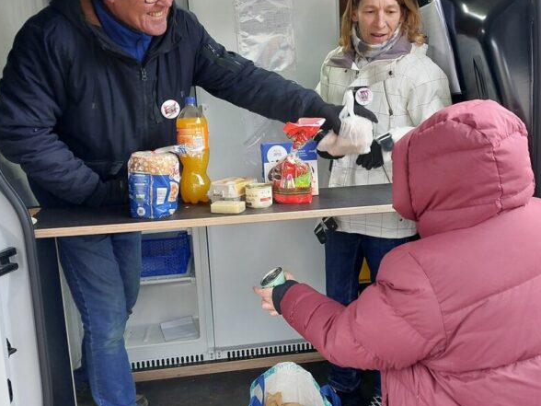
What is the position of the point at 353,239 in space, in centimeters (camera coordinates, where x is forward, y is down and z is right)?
(222, 15, 34)

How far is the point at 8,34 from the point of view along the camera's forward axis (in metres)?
2.22

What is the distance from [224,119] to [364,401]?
140cm

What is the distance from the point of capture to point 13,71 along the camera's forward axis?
1.65 m

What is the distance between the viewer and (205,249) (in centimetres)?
262

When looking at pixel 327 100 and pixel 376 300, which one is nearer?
pixel 376 300

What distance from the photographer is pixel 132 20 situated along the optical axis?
1734 mm

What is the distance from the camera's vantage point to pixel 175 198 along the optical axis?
1.62m

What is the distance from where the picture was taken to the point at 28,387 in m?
1.43

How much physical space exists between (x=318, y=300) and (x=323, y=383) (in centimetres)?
142

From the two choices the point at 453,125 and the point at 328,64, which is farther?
the point at 328,64

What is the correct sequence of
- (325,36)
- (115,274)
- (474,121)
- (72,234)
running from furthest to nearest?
(325,36) > (115,274) > (72,234) > (474,121)

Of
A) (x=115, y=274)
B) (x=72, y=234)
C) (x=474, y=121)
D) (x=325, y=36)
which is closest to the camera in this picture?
(x=474, y=121)

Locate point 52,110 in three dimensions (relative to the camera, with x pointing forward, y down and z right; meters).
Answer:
(1.70, -0.29, -0.67)

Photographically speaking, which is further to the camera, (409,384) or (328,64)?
(328,64)

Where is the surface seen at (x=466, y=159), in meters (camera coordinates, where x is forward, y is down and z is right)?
(1.00, -0.08, 0.37)

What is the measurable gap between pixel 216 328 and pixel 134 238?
804mm

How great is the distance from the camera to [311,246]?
105 inches

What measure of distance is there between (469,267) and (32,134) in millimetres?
1260

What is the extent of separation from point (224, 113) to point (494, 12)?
123 centimetres

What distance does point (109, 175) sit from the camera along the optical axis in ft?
5.90

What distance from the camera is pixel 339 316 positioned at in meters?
1.22

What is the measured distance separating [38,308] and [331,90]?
1.35 metres
